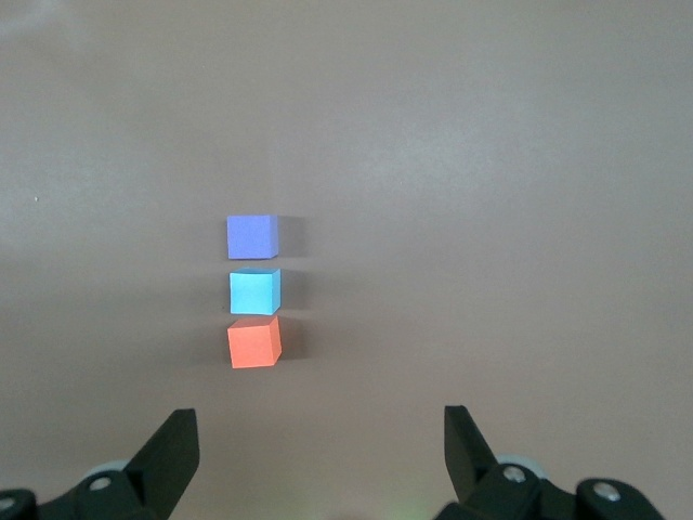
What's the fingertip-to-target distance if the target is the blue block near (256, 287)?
Around 44.4 centimetres.
